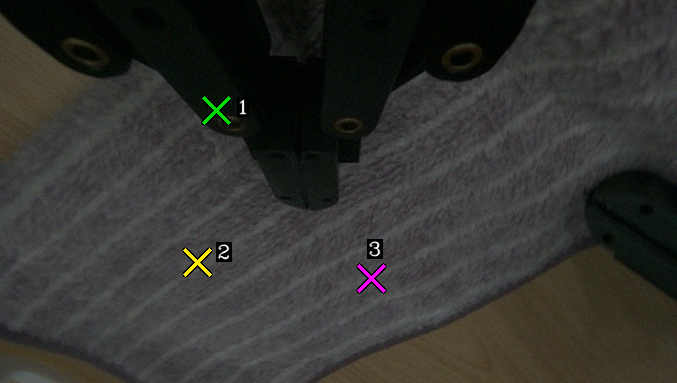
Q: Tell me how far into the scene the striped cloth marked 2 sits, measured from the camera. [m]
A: 0.14 metres
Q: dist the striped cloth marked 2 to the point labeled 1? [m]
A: 0.09 metres
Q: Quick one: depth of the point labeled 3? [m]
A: 0.14 metres
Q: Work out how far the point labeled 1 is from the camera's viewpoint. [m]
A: 0.06 metres
